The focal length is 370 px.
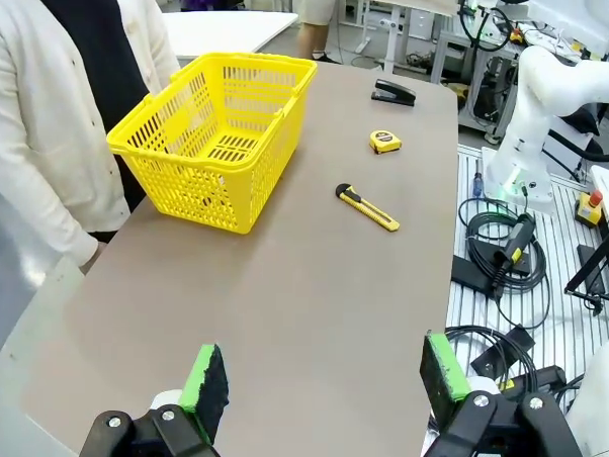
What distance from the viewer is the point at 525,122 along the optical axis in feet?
2.552

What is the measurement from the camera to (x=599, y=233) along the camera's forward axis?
32.63 inches

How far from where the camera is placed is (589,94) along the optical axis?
592 mm

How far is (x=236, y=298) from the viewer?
548 mm

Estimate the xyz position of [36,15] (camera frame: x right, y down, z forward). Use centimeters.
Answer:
(-43.1, -34.5, 39.8)

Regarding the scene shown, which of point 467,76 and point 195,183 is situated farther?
point 467,76

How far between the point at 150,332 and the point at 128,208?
0.352 metres

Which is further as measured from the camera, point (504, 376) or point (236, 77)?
point (236, 77)

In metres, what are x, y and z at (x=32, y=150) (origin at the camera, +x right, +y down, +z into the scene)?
(-0.501, -0.147, 0.532)

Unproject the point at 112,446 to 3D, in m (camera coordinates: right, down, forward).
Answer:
(-0.050, 0.057, 0.074)

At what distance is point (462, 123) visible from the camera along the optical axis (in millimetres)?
2385

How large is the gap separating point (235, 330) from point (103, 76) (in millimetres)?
521

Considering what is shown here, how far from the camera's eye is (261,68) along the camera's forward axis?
2.270 ft

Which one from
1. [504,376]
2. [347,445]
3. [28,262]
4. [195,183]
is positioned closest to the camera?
[347,445]

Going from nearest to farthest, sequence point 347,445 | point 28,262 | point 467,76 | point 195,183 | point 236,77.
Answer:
point 347,445, point 195,183, point 236,77, point 28,262, point 467,76

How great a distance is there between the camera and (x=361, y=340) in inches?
19.92

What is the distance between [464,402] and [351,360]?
1.372ft

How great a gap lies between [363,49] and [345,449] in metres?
3.789

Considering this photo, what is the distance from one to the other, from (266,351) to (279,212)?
10.38 inches

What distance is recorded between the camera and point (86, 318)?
511 mm

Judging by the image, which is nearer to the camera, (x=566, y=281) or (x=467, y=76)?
(x=566, y=281)

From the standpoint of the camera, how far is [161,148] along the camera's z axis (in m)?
0.629

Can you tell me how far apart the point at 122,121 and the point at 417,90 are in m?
0.812
